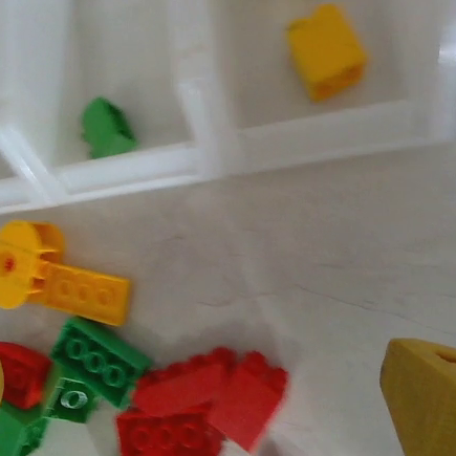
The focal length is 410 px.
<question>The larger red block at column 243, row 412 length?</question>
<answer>46 mm</answer>
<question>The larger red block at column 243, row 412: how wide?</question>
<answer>29 mm</answer>
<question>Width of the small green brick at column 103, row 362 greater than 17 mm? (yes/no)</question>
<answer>yes</answer>
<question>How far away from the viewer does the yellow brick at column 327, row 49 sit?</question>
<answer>229 mm</answer>
